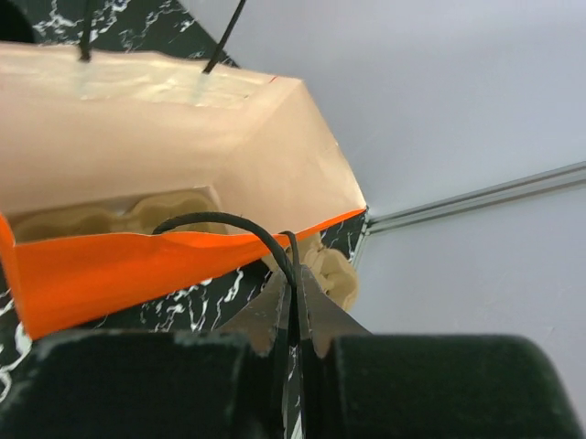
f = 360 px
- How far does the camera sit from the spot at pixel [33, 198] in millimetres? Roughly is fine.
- 292 millimeters
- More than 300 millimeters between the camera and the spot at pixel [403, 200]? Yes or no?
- Yes
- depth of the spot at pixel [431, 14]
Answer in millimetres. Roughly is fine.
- 475 millimeters
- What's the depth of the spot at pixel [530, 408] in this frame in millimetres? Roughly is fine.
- 30 millimeters
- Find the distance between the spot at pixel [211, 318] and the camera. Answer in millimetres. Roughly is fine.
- 512 millimeters
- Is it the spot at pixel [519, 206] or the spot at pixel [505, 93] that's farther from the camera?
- The spot at pixel [519, 206]
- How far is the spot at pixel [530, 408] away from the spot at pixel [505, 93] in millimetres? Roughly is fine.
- 604 millimeters
